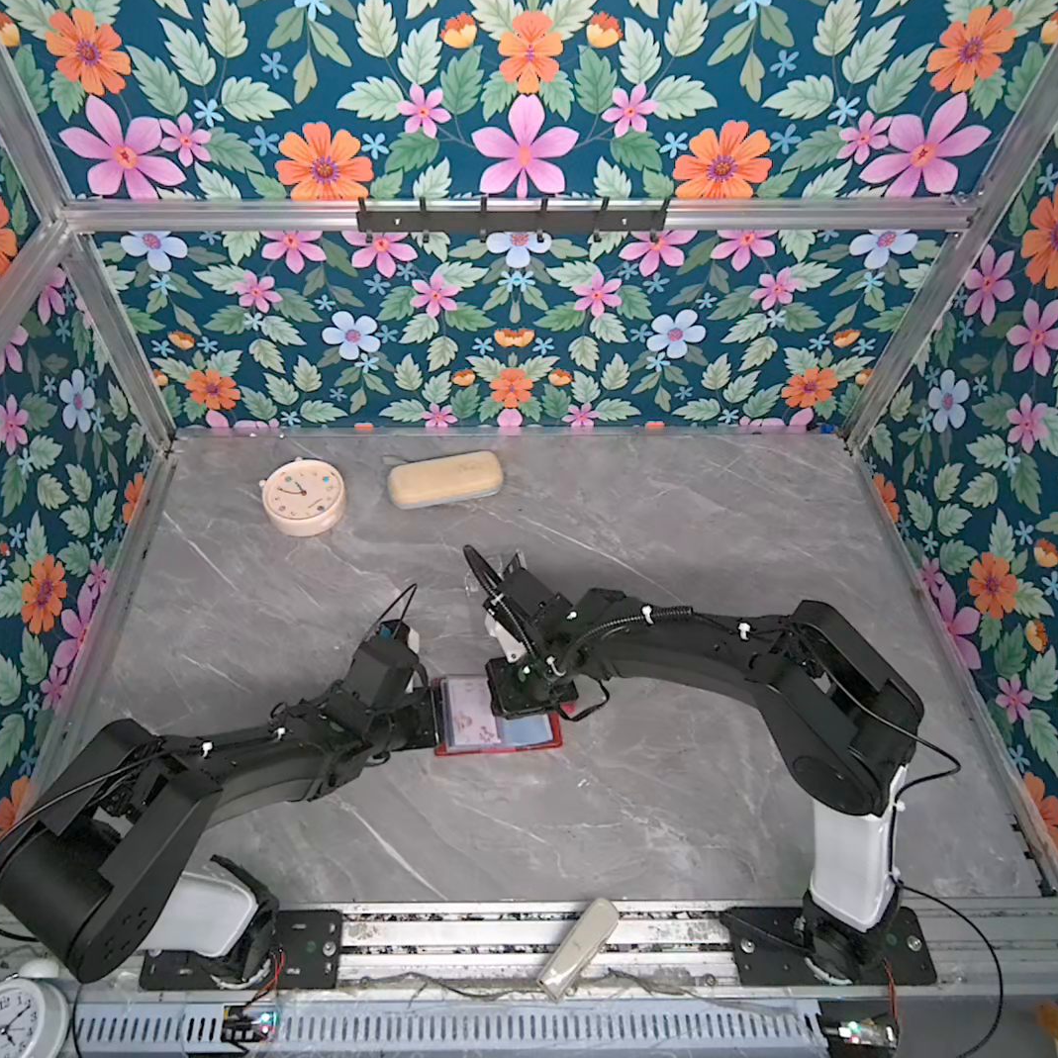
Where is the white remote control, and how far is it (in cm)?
(596, 920), 74.1 cm
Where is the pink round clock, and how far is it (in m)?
(302, 496), 1.116 m
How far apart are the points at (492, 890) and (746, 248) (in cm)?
88.3
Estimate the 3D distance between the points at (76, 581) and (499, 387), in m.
0.701
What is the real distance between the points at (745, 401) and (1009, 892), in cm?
74.8
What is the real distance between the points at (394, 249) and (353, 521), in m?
0.404
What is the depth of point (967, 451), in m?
1.002
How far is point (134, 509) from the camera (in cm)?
119.7
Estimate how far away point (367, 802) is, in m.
0.861
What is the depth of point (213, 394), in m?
1.216
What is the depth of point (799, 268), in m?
1.028
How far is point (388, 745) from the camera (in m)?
0.775
